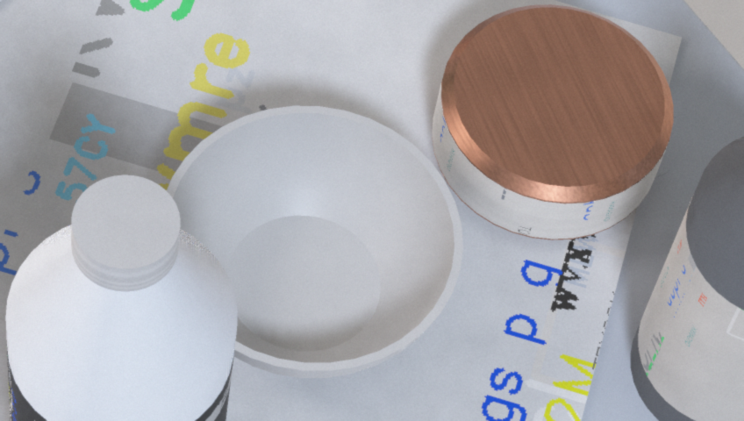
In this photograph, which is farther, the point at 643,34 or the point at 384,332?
the point at 643,34

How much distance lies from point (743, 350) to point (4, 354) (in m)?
0.25

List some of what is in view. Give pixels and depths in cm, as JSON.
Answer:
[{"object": "bowl", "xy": [322, 237], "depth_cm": 90.0}, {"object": "can", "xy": [551, 122], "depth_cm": 89.8}]

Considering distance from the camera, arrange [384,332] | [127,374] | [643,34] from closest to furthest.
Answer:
[127,374], [384,332], [643,34]

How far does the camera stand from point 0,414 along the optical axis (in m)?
0.86

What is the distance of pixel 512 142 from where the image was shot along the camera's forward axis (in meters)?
0.89

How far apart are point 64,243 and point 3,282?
0.542 ft

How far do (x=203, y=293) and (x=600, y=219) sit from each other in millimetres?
222

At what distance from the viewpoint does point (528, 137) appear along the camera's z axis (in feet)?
2.93

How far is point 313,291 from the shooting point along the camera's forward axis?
0.89m

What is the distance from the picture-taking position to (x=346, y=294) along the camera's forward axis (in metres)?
0.89

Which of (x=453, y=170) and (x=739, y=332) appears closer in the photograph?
(x=739, y=332)

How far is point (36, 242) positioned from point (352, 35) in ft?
0.49

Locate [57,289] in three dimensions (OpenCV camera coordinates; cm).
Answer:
(-8.9, 2.3, 71.4)

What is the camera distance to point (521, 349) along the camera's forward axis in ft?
2.92

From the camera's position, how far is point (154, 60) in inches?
36.84

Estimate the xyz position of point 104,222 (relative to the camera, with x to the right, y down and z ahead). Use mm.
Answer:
(-74, 3, 692)

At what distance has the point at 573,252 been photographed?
91.3 centimetres
